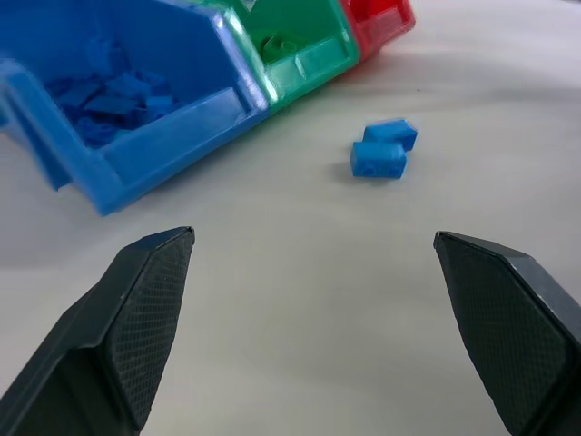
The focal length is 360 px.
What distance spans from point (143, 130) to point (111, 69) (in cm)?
12.7

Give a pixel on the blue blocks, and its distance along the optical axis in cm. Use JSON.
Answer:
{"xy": [383, 149], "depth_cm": 23.3}

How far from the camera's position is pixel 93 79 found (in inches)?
10.91

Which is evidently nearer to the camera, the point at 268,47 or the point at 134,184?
the point at 134,184

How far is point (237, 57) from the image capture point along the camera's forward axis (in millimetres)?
216

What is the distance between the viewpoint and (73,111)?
240 millimetres

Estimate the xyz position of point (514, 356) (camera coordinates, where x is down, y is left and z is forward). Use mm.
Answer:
(26, -43, 67)

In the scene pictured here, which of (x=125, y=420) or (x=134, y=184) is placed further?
(x=134, y=184)

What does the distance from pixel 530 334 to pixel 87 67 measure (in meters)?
0.328

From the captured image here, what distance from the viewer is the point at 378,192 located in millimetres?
232

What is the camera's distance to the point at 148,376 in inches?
2.74

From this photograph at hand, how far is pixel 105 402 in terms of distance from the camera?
6.0 cm

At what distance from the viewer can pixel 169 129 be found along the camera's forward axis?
0.191 meters

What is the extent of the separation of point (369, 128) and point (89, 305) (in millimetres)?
220

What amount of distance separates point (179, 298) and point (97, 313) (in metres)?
0.030

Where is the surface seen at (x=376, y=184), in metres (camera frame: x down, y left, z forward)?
(-0.023, -0.057, 0.236)

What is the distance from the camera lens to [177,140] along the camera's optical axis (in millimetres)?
193

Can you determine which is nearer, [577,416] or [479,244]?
[577,416]
